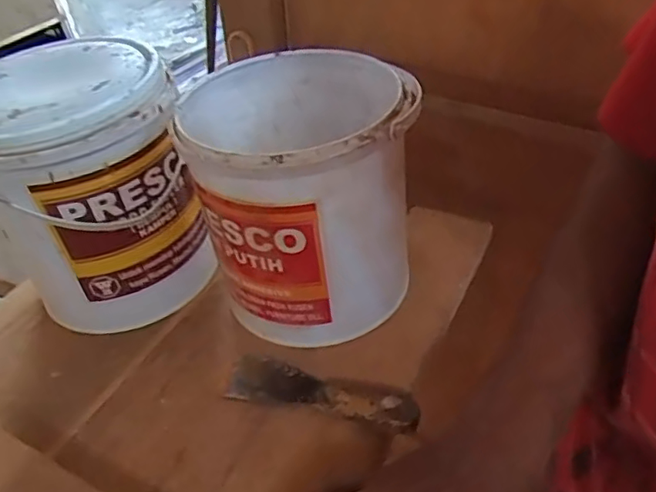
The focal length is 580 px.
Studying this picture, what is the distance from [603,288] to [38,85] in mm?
439

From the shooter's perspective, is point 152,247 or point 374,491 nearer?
point 374,491

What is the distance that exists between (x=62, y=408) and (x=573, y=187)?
0.583 meters

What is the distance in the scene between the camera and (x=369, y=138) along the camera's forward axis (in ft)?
1.287

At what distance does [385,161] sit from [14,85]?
30.2 cm

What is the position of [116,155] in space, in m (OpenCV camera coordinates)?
(-0.159, -0.068, 0.444)

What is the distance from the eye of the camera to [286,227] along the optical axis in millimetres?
418

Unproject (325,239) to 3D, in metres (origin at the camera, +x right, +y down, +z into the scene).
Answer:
(-0.002, -0.005, 0.431)

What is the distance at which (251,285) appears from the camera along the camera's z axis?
47.0cm

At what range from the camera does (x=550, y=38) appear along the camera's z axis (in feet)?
2.035

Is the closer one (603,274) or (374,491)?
(374,491)

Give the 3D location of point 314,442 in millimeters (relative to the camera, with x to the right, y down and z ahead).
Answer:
(-10, 144, 427)

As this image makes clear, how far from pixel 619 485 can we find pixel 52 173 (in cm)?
43.9

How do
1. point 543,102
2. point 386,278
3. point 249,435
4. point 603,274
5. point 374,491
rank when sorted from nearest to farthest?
point 374,491, point 603,274, point 249,435, point 386,278, point 543,102

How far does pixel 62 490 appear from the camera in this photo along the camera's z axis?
0.384 meters

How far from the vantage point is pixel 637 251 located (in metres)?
0.358

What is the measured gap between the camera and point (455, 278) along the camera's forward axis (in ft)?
1.806

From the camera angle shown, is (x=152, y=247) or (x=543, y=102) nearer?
(x=152, y=247)

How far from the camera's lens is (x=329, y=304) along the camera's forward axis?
18.63 inches

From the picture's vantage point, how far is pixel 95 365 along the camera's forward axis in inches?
20.28

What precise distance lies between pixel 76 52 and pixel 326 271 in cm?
29.1

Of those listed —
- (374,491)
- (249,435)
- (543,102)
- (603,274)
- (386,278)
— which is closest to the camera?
(374,491)

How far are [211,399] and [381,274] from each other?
6.72 inches
